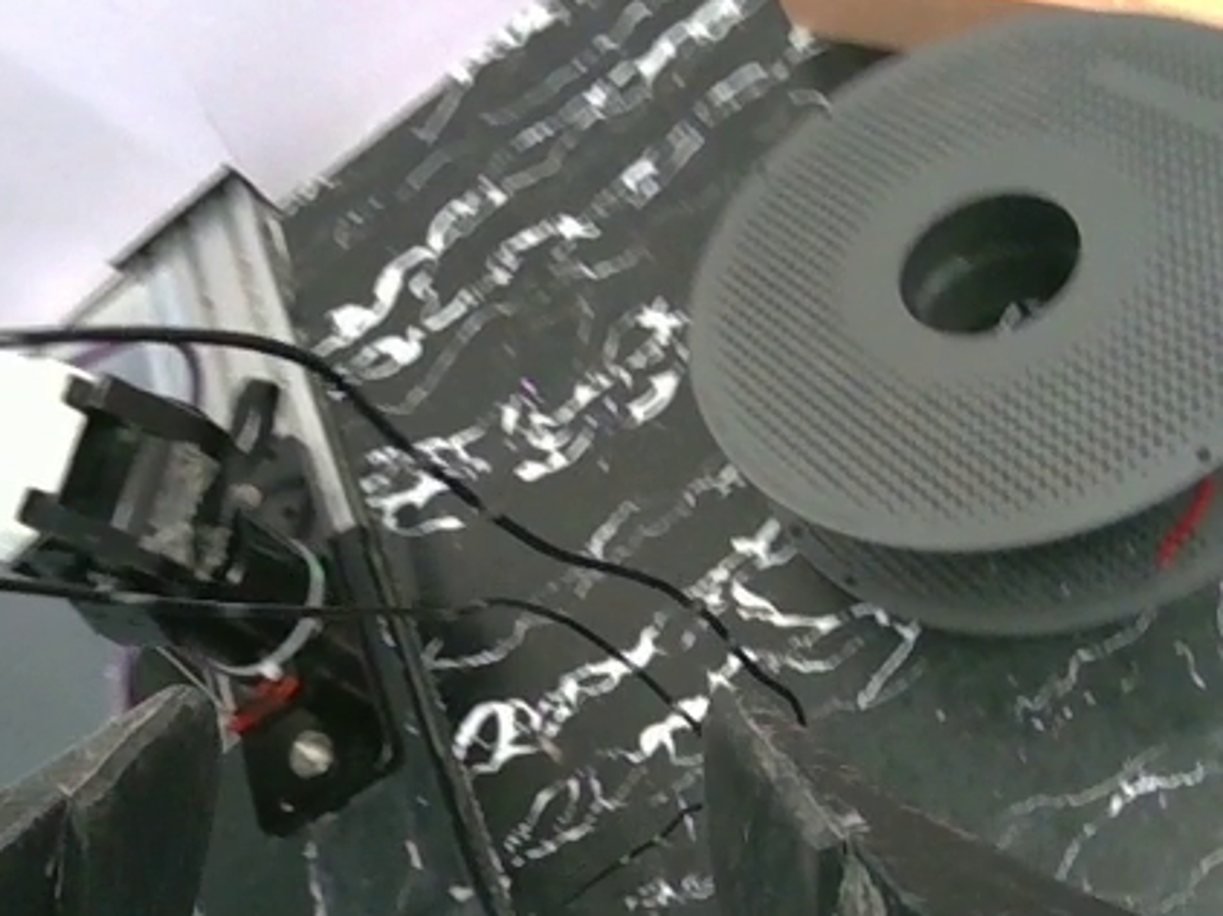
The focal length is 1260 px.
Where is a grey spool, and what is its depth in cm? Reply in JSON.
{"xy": [1033, 352], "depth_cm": 36.7}
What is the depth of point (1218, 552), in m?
0.38
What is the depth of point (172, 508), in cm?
45.7
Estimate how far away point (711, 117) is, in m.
0.57
